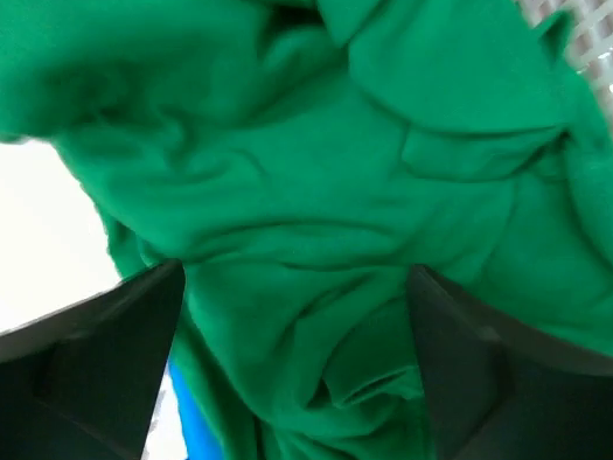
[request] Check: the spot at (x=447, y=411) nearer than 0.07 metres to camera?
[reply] no
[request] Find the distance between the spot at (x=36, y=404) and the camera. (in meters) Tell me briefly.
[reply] The range from the camera to the spot at (x=36, y=404) is 0.074 metres.
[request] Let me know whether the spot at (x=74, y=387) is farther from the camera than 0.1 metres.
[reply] no
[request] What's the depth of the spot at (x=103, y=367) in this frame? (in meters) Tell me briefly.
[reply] The distance from the camera to the spot at (x=103, y=367) is 0.097 metres.
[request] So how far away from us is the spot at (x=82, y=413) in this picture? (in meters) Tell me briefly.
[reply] The camera sees the spot at (x=82, y=413) at a depth of 0.088 metres.
